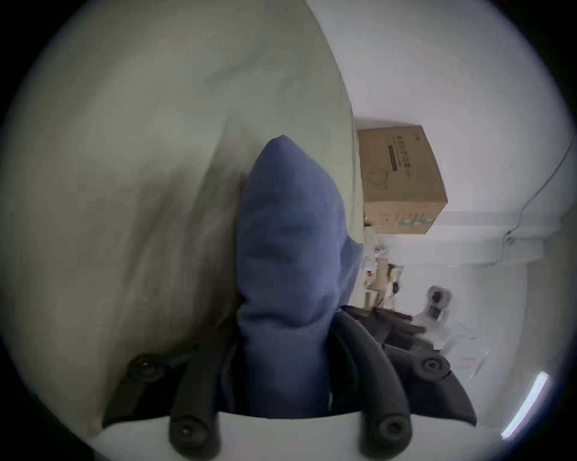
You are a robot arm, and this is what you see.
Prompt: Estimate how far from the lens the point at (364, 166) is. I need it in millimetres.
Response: 895 mm

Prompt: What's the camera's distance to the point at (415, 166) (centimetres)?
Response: 75.6 cm

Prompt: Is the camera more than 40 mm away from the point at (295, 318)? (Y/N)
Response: Y

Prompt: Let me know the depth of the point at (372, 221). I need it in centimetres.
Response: 102.0 cm

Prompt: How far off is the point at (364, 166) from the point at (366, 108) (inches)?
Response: 16.0 in

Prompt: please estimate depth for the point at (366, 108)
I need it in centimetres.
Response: 82.9 cm

